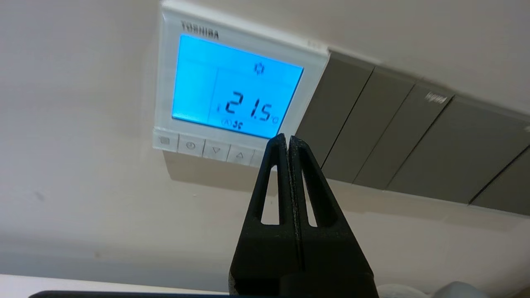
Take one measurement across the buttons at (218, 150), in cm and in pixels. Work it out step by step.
Physical span ≈ 1.6 cm
Edge pixels: (204, 148), (228, 153)
Span in the image = sqrt((228 - 204)^2 + (153 - 148)^2) = 25 px
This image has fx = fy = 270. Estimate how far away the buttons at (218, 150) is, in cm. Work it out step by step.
Depth = focal length * physical span / span in the image = 270 * 1.6 / 25 = 17.3 cm
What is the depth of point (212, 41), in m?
0.133
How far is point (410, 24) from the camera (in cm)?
14.8
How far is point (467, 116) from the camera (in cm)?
17.5
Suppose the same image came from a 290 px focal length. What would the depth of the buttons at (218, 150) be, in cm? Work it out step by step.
Depth = focal length * physical span / span in the image = 290 * 1.6 / 25 = 18.6 cm
